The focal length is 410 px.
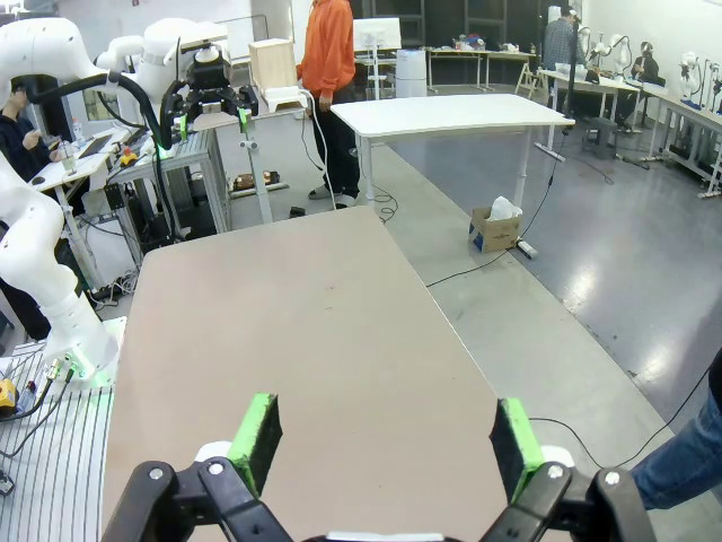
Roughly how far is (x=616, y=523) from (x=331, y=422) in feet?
1.69

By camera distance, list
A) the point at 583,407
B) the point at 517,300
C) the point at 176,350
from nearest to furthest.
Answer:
1. the point at 176,350
2. the point at 583,407
3. the point at 517,300

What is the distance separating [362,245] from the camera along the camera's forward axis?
2.937 ft

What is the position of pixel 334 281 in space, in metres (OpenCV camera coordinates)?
(-0.032, 0.000, 0.812)

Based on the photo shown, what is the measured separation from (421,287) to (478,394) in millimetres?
257

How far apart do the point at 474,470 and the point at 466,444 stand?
0.128 feet

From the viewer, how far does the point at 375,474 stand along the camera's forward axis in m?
0.48

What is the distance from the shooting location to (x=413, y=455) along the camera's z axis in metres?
0.49

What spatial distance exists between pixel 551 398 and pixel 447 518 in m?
1.18

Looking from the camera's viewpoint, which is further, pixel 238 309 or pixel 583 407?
pixel 583 407

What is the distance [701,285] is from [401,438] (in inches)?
84.62

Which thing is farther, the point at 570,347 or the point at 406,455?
the point at 570,347

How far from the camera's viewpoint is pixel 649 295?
1.70 meters

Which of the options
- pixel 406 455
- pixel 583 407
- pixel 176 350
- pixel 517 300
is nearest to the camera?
pixel 406 455

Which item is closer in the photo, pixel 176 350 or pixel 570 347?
pixel 176 350

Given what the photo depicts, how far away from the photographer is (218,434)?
0.57 meters

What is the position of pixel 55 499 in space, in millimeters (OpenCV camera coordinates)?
(-513, 379, 510)

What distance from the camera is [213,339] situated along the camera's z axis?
0.75 m

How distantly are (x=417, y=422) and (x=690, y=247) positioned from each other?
2.42 metres

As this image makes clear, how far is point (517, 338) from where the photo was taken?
5.443ft

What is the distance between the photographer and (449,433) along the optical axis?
500 mm

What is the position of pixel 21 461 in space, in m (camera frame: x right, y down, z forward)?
(-0.660, 0.361, 0.576)

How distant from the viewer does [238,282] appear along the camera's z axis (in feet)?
2.91
